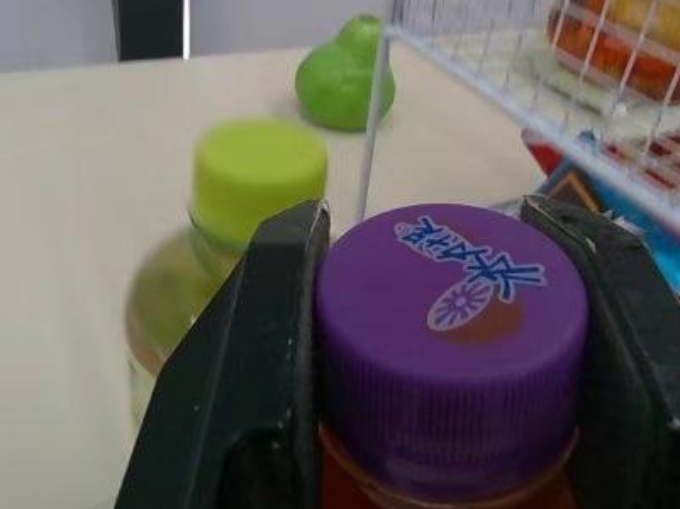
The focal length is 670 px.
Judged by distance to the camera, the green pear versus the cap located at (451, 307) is farther.
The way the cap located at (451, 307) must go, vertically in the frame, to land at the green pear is up.
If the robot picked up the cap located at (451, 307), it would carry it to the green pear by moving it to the left in the frame.
